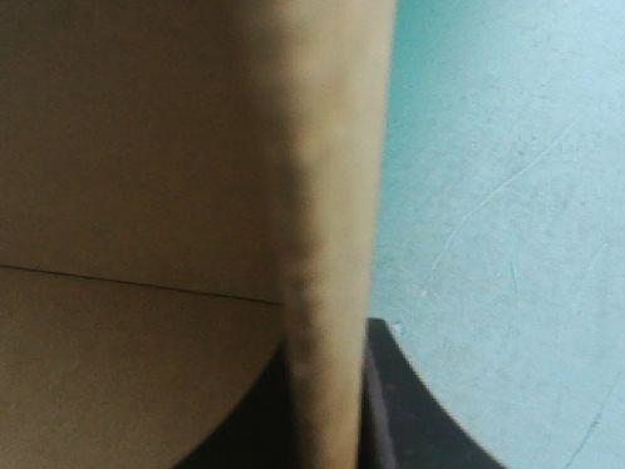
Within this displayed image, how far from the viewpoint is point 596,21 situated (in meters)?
0.293

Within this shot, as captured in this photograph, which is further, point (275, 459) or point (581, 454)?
point (581, 454)

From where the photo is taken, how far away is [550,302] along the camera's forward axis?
22.3 cm

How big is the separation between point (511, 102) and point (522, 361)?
0.390 ft

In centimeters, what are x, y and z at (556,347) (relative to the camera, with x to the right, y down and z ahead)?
(8.4, 3.9, 21.5)

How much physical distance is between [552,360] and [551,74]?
5.34 inches

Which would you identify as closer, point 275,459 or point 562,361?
point 275,459

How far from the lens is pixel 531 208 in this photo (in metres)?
0.243

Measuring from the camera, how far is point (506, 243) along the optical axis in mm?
236

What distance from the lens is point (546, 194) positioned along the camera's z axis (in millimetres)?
246

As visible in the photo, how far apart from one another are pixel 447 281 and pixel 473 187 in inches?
1.75

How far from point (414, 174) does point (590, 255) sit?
2.89 inches

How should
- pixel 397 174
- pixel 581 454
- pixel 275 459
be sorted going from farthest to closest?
pixel 397 174 → pixel 581 454 → pixel 275 459

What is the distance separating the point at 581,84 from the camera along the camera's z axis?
0.274 meters

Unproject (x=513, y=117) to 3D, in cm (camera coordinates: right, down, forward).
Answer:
(8.8, -5.1, 26.7)

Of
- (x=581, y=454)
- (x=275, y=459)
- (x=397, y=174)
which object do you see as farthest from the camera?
(x=397, y=174)

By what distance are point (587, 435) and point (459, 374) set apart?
0.043 meters

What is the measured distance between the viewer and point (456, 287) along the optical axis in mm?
229

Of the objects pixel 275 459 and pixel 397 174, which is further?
pixel 397 174

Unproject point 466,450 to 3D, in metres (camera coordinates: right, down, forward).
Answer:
(0.019, 0.026, 0.077)

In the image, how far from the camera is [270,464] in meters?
0.074

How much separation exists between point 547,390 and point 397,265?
0.219 ft

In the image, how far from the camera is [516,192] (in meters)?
0.248
